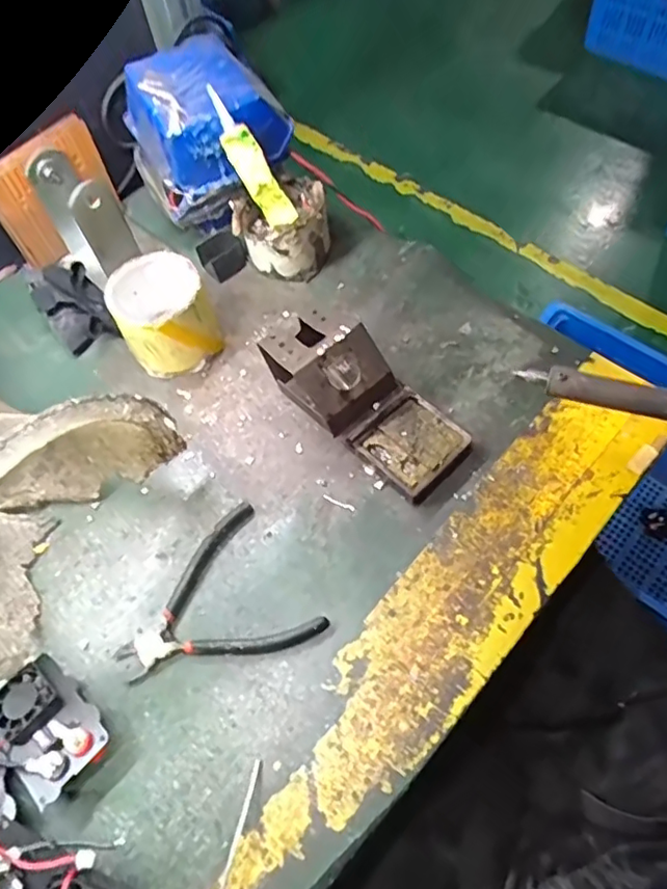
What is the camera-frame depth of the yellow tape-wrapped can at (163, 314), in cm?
53.9
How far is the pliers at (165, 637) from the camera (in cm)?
44.6
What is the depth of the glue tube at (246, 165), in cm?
55.8
